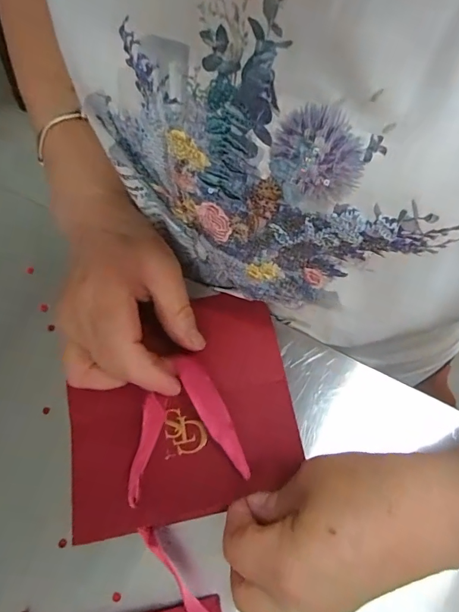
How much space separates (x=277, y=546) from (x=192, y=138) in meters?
0.180

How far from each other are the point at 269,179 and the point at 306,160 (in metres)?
0.020

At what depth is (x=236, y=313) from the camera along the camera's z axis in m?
0.279

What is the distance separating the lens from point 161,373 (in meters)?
0.228

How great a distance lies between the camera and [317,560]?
162 mm

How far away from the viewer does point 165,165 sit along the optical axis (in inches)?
7.92

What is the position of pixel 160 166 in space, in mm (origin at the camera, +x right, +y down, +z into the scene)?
(-31, -64, 205)

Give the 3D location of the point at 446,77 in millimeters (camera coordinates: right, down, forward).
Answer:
(67, -70, 131)

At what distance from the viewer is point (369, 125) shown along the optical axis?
0.483ft

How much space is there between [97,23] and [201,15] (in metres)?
0.045

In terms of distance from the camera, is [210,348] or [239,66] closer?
[239,66]

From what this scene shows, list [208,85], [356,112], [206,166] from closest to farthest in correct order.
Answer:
[356,112]
[208,85]
[206,166]

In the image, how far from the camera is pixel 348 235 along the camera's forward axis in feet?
0.590

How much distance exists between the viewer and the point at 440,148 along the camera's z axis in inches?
5.50

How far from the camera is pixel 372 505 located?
0.539 ft

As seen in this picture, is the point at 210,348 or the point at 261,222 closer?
the point at 261,222

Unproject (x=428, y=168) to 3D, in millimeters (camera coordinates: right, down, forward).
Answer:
(70, -47, 144)

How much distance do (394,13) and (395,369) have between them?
0.264 m

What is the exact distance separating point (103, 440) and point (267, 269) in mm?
149

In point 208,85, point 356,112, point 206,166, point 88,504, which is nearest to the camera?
point 356,112

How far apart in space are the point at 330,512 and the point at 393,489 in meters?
0.029

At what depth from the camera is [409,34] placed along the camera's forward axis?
0.131m

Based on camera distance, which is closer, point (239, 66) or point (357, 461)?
point (239, 66)
